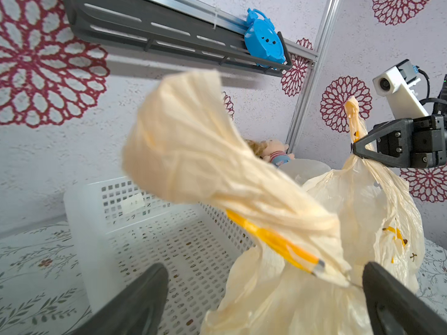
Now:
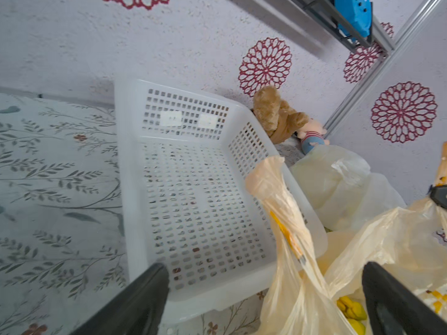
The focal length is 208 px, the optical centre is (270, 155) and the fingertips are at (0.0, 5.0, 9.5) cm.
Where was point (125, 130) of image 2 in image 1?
[85, 236]
